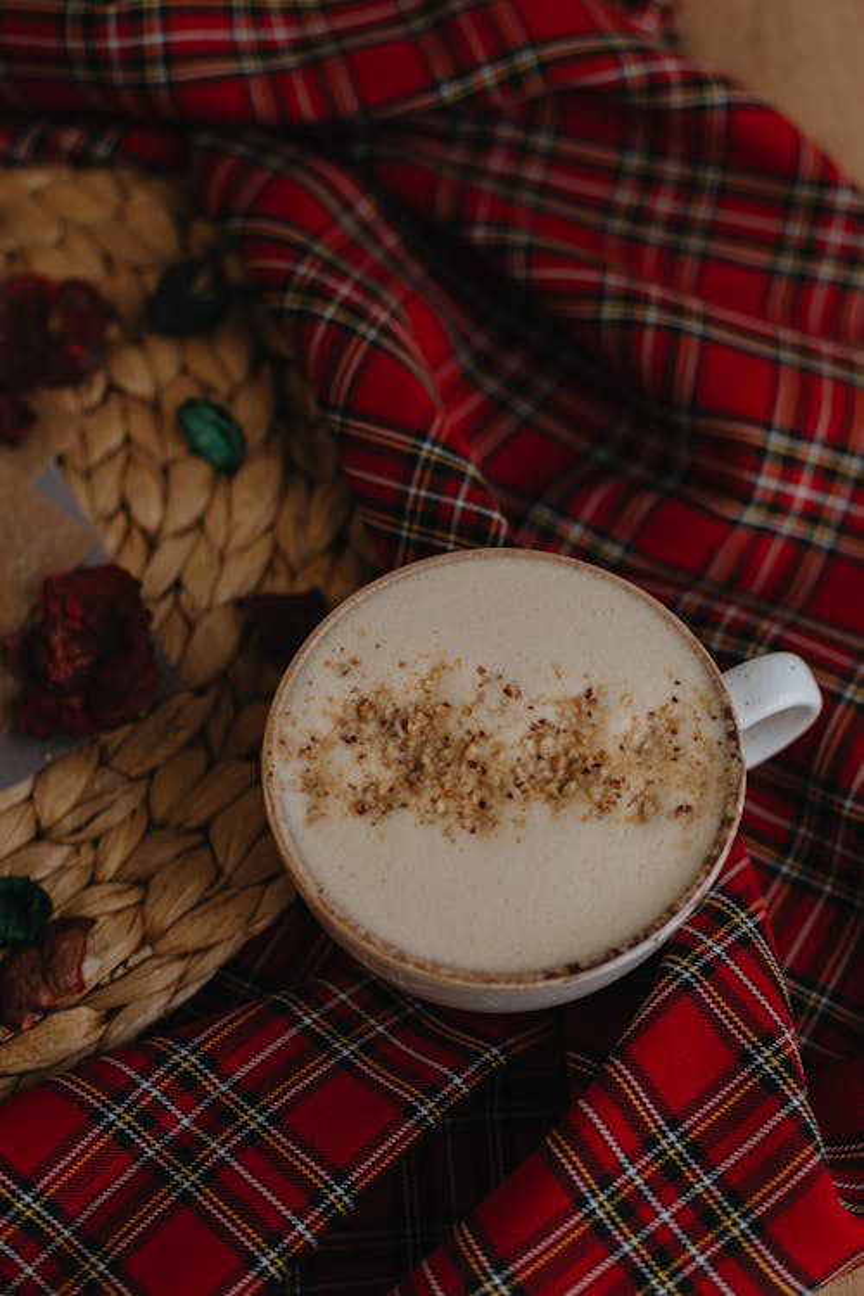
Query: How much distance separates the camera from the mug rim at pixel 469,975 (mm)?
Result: 409
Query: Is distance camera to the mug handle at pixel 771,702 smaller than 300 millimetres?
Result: No
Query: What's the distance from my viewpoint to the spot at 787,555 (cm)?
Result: 52.9
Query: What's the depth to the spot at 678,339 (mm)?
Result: 536
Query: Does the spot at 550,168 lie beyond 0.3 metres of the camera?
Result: Yes
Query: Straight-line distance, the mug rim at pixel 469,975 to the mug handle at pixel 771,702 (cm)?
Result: 9.3
